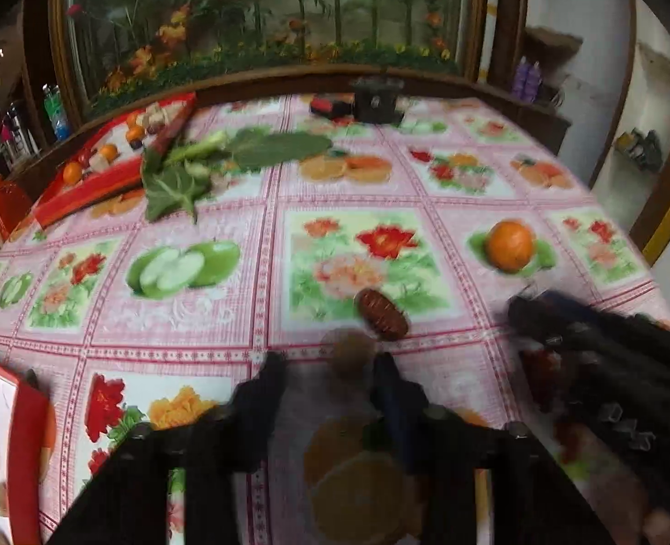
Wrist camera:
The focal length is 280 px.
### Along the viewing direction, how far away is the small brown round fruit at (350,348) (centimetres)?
It's 12.2 centimetres away.

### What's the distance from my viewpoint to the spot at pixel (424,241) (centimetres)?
The camera is 18.7 centimetres from the spot at pixel (424,241).

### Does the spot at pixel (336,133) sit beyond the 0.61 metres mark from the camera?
no

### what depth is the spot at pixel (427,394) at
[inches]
That's 4.6 inches.

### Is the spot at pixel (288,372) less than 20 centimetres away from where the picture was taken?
yes

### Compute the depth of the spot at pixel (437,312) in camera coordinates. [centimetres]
The depth is 14.9 centimetres.

